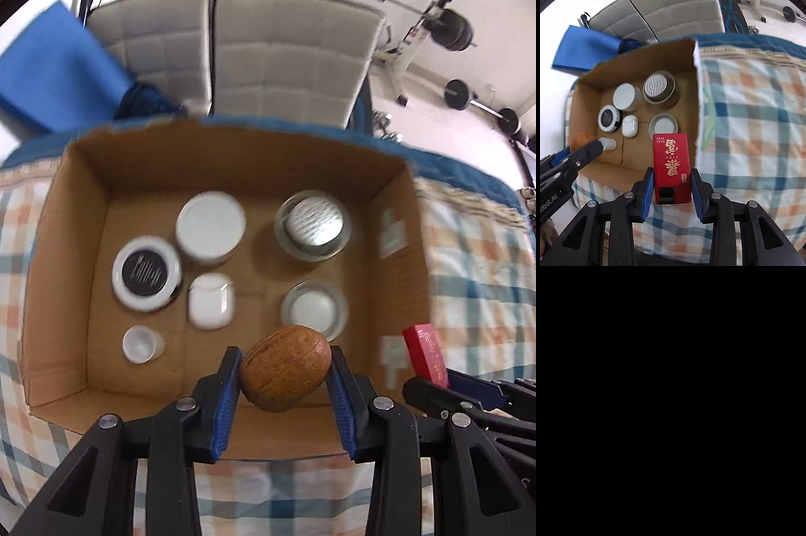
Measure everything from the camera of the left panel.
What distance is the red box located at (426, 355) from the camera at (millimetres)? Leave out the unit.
138
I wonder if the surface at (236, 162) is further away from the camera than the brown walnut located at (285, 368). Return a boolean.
True
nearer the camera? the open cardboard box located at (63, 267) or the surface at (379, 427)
surface at (379, 427)
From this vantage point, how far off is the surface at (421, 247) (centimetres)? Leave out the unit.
20.2
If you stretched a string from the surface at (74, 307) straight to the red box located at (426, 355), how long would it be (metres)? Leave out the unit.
0.309
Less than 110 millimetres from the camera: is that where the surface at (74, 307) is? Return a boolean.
False
